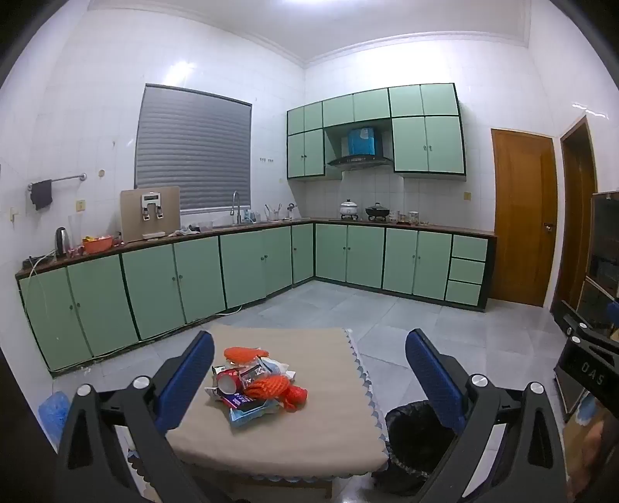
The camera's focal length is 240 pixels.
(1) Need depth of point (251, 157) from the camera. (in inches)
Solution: Around 103.2 in
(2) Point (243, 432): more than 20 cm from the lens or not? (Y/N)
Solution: Y
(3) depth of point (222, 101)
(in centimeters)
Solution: Around 212.5 cm
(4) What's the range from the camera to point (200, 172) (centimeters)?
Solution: Around 213.6 cm
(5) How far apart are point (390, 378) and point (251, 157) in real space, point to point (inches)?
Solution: Around 105.9 in
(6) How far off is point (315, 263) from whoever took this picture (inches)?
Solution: Around 118.7 in
